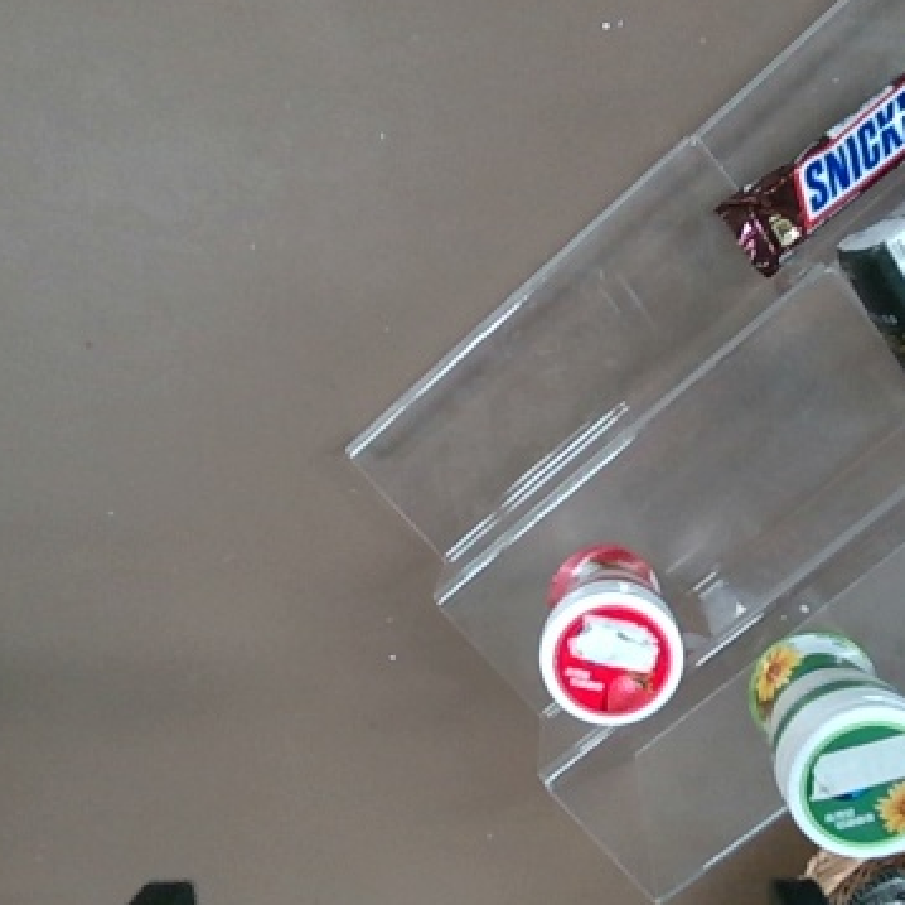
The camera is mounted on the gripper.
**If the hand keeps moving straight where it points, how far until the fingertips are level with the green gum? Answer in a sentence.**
Along where the gripper points, the separation between its tips and the green gum is 15.4 centimeters.

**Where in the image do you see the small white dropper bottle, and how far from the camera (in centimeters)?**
I can't spot any small white dropper bottle.

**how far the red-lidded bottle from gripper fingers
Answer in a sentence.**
From the fingertips, the distance to the red-lidded bottle comes to 21.8 centimeters.

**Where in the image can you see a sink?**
The camera can't see the sink from here.

